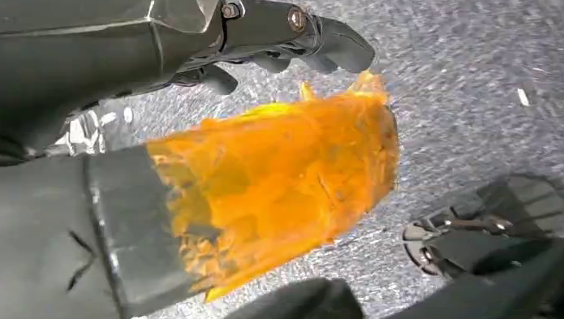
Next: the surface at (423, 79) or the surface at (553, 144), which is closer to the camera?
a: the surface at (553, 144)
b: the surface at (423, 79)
a
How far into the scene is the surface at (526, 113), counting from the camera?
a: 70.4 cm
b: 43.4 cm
b
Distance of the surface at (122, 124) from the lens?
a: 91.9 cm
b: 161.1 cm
a
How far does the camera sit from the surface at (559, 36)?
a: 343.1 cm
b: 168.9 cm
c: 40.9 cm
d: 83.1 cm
c
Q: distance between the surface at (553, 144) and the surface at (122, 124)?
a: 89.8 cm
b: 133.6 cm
a
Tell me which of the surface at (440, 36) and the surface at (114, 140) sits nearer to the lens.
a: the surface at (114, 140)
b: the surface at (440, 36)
b
